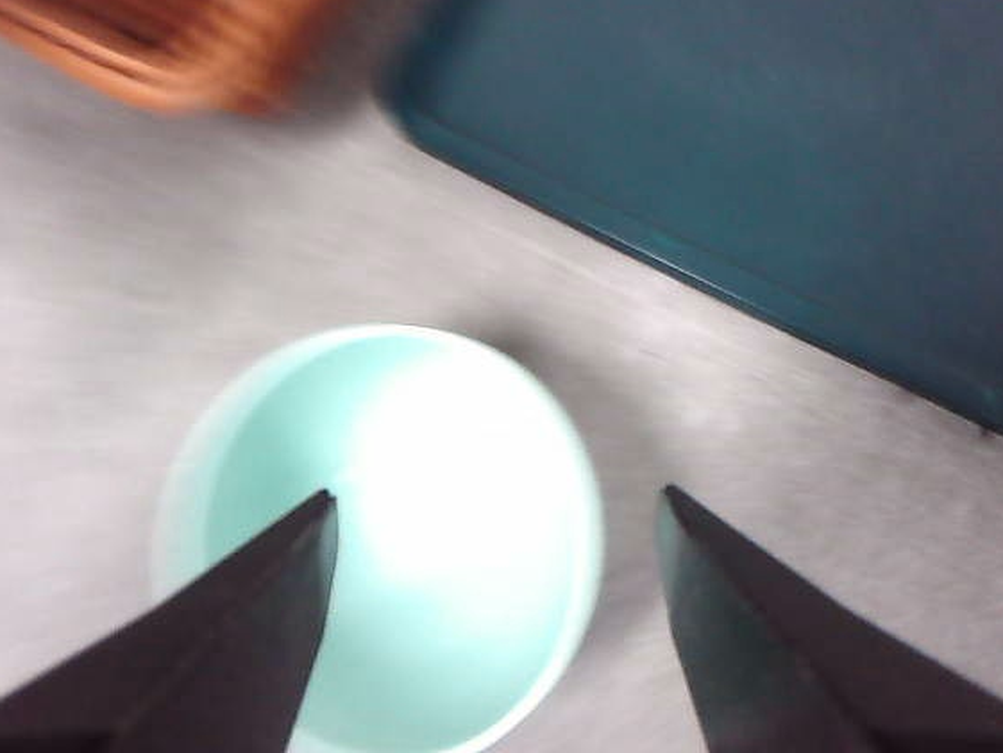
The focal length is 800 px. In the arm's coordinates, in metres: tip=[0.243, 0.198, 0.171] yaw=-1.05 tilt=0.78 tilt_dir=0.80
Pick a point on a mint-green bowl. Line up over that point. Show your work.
Mint-green bowl: pixel (383, 528)
Where the gripper would land: (615, 580)
Gap right in the picture ≈ -0.078 m
Gap up in the picture ≈ 0.017 m
Picture right, in the arm's axes = (cos(yaw), sin(yaw)) = (cos(-1.05), sin(-1.05)) = (0.498, -0.867)
Picture up, in the arm's axes = (-sin(yaw), cos(yaw)) = (0.867, 0.498)
Move = gap right × picture right + gap up × picture up = -0.078 × (0.498, -0.867) + 0.017 × (0.867, 0.498) = (-0.024, 0.076) m
Target = tip + move = (0.243, 0.198) + (-0.024, 0.076) = (0.219, 0.274) m
Length of the move = √((-0.024)² + 0.076²) = 0.080 m
Lined up to begin with (within 0.02 m)? 0.080 ≥ 0.02, so no
